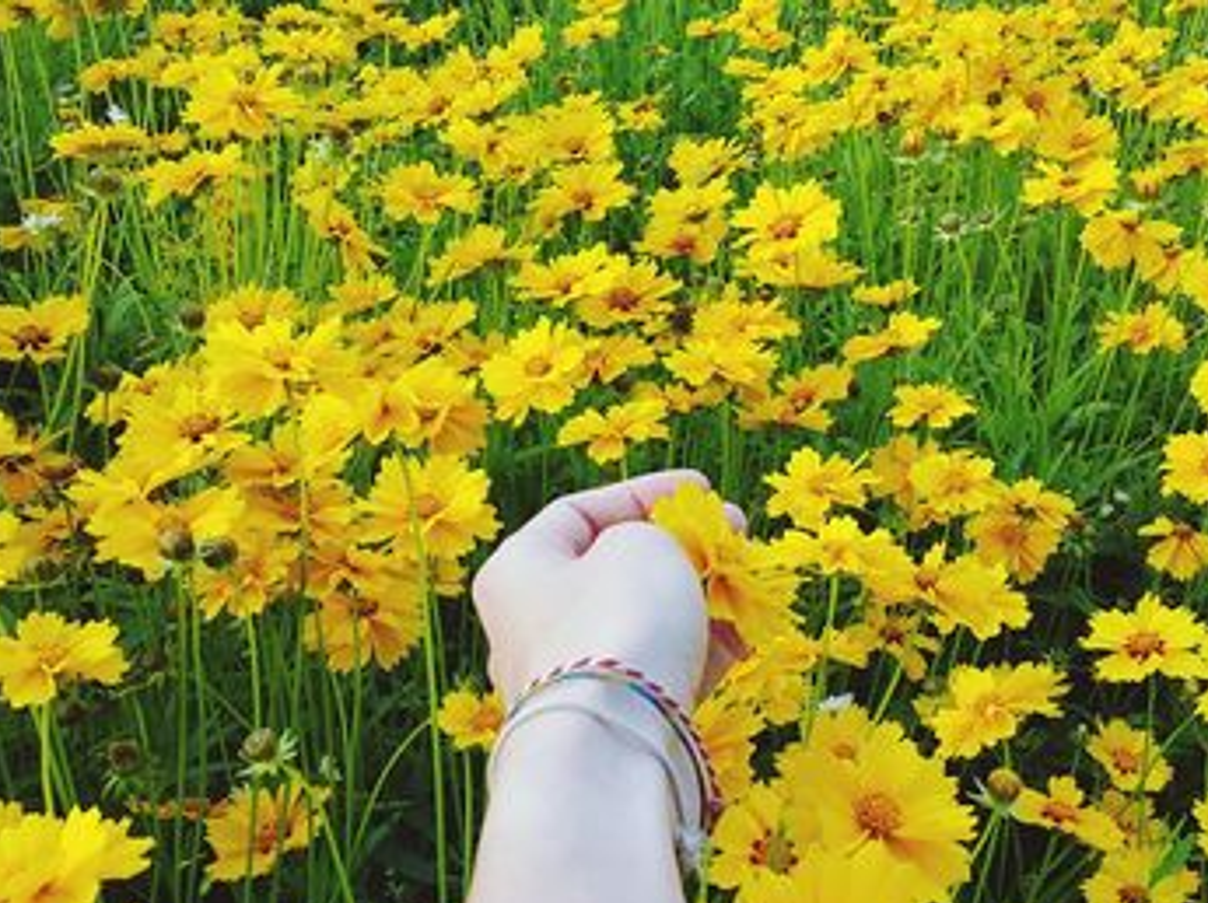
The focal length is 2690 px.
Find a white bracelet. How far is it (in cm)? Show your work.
Location: (632, 733)
Opposite edges: (544, 687), (702, 810)
Size in pixels = √((702 - 544)² + (810 - 687)²) = 200 px
Real size ≈ 5.2 cm
Depth = focal length × real size / size in pixels = 2690 × 5.2 / 200 = 69.9 cm
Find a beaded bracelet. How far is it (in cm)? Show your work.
Location: (670, 715)
Opposite edges: (547, 673), (719, 810)
Size in pixels = √((719 - 547)² + (810 - 673)²) = 220 px
Real size ≈ 5.9 cm
Depth = focal length × real size / size in pixels = 2690 × 5.9 / 220 = 72.1 cm
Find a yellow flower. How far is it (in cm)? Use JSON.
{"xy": [8, 883], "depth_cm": 70.6}
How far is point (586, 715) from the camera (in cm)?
69.3
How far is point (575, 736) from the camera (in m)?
0.69
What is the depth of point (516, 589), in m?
0.78
